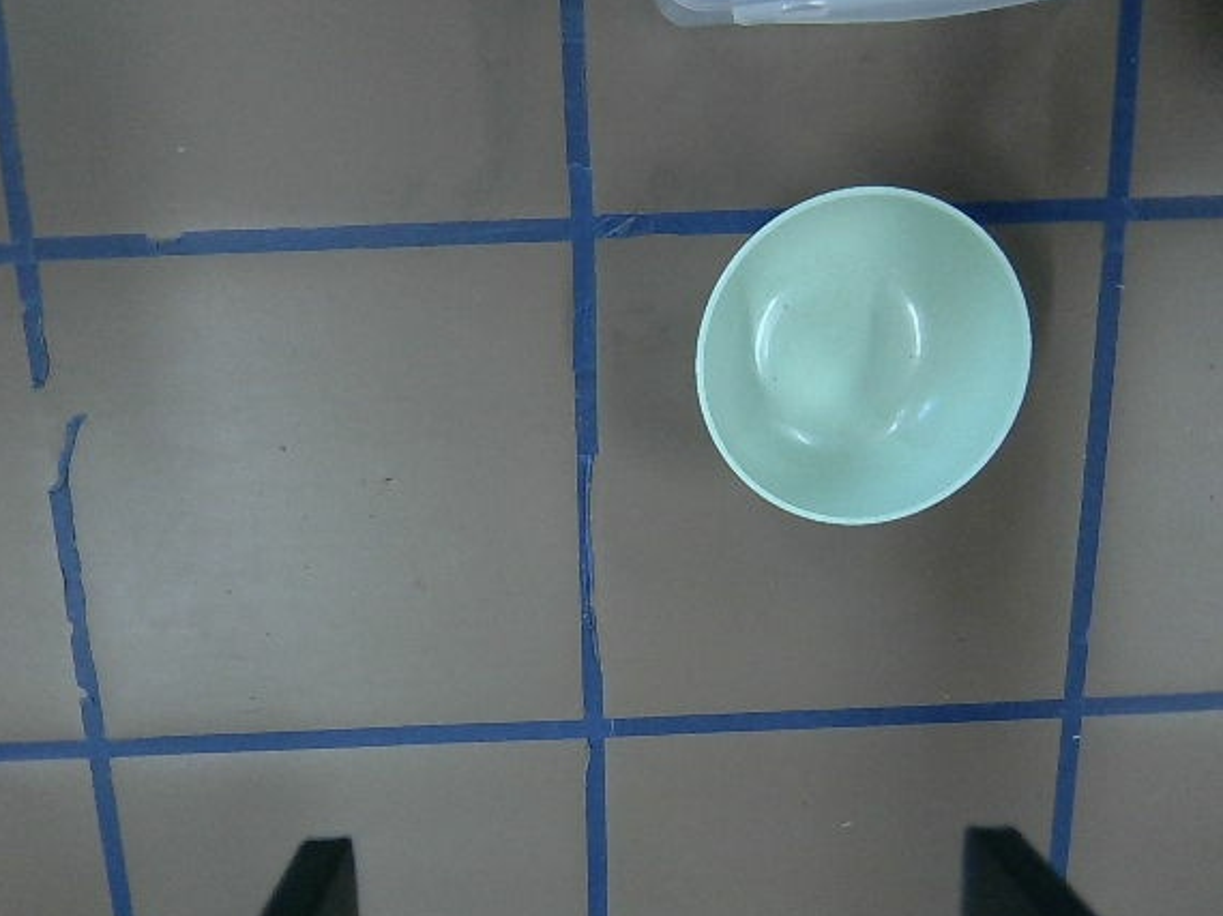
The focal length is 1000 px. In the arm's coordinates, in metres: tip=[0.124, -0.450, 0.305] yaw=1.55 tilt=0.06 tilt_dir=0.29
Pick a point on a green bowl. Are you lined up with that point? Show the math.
Green bowl: at (863, 357)
Where the gripper would land: (595, 510)
Gap right in the image ≈ 0.122 m
Gap up in the image ≈ 0.070 m
Image right, in the arm's axes = (cos(yaw), sin(yaw)) = (cos(1.55), sin(1.55)) = (0.021, 1.000)
Image up, in the arm's axes = (-sin(yaw), cos(yaw)) = (-1.000, 0.021)
Move = gap right × image right + gap up × image up = 0.122 × (0.021, 1.000) + 0.070 × (-1.000, 0.021) = (-0.067, 0.123) m
Goal = tip + move = (0.124, -0.450) + (-0.067, 0.123) = (0.057, -0.327) m
Distance to move = √((-0.067)² + 0.123²) = 0.140 m
Lined up (within 0.02 m)? 0.140 ≥ 0.02, so no
